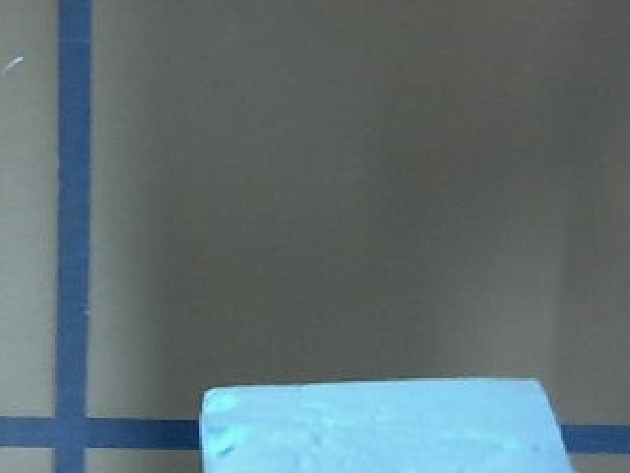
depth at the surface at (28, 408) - 30 cm
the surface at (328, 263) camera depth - 30 cm
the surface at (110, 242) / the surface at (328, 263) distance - 7 cm
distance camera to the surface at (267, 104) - 29 cm
